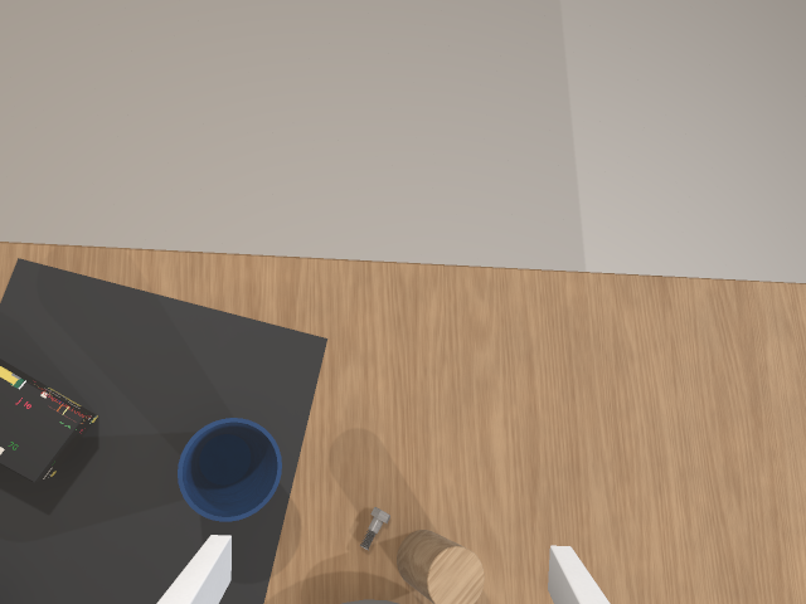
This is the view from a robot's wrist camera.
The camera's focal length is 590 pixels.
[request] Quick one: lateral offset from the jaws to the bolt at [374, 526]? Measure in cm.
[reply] left 2.1
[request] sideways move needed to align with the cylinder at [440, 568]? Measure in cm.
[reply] right 3.4
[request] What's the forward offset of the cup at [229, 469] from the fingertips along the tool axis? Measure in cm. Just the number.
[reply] 34.8
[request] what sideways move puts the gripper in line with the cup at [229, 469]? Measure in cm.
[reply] left 14.4
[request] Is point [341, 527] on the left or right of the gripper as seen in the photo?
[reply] left
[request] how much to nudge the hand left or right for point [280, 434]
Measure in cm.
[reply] left 10.5
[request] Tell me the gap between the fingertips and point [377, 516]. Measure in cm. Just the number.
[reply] 39.7
